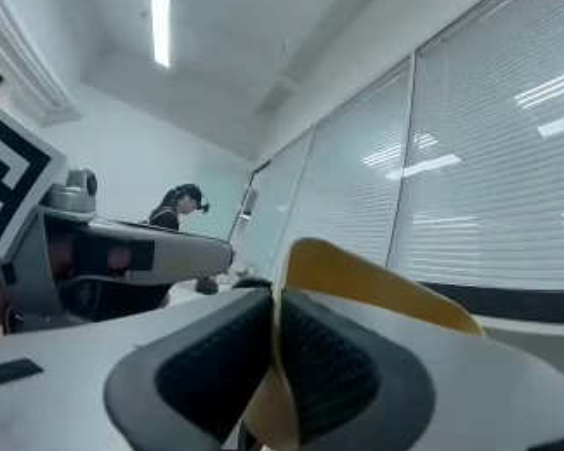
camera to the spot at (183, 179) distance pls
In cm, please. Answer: The spot at (183, 179) lies at roughly 338.7 cm from the camera.
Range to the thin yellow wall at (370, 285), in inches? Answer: Relative to the camera, the thin yellow wall at (370, 285) sits at a depth of 6.7 in.
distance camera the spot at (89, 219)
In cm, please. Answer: The z-distance from the camera to the spot at (89, 219) is 13.6 cm.
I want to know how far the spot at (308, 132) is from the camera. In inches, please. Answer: Seen from the camera, the spot at (308, 132) lies at a depth of 83.5 in.
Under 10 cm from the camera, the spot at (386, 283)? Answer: No.
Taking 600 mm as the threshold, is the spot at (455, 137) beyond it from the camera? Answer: Yes.
